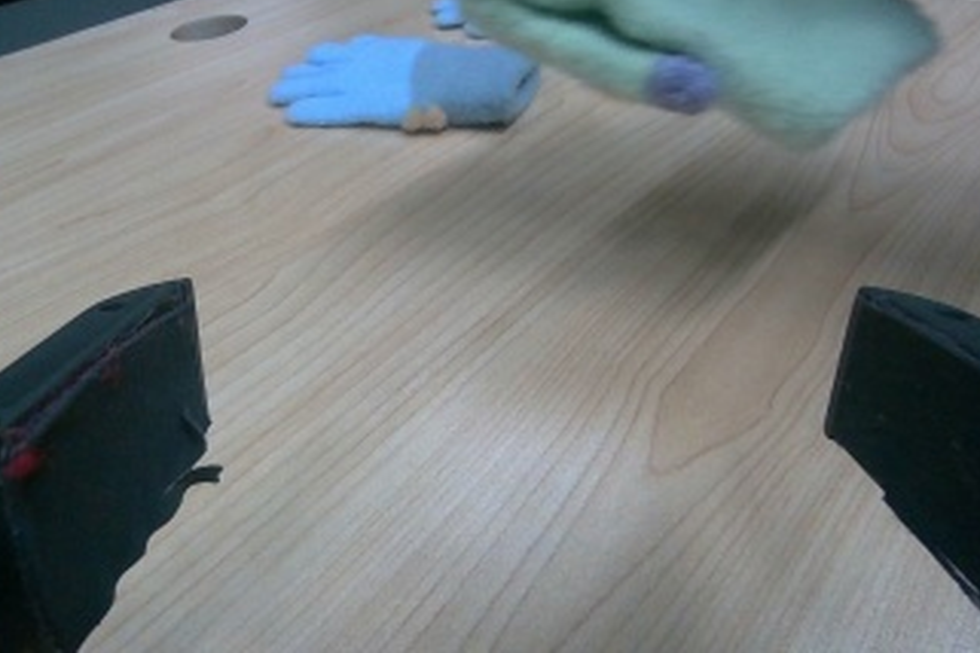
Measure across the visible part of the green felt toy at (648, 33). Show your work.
Real size ≈ 11.1 cm
Edge pixels: (483, 33), (932, 33)
Size in pixels = 932 - 483 = 449 px
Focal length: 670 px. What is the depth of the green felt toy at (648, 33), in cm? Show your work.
Distance = focal length · real size / size in pixels = 670 · 11.1 / 449 = 16.6 cm
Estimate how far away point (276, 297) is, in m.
0.205
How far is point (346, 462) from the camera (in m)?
0.155
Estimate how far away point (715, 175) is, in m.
0.238
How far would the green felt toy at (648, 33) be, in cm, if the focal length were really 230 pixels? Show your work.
Distance = focal length · real size / size in pixels = 230 · 11.1 / 449 = 5.7 cm
